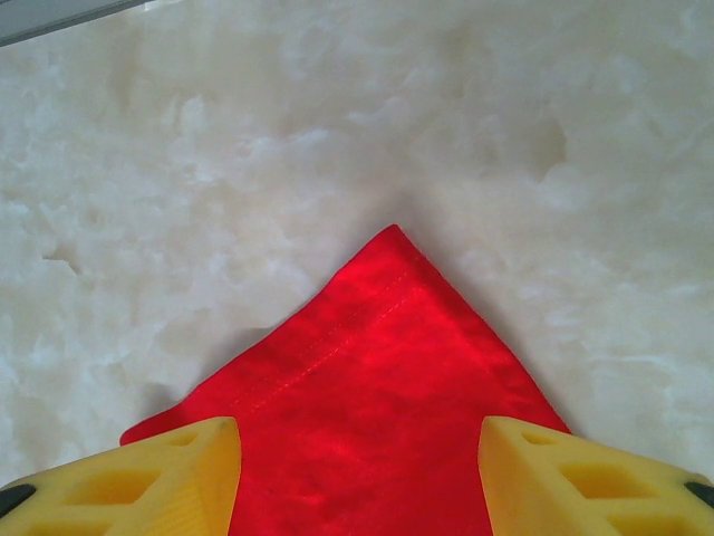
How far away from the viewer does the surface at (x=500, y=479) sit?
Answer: 8.2 cm
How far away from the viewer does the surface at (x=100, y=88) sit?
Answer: 20.8 cm
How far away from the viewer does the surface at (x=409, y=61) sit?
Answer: 15.4 cm
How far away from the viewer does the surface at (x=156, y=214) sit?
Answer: 19.7 cm
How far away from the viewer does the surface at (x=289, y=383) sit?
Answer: 17.1 cm
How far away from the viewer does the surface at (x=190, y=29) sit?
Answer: 18.8 cm
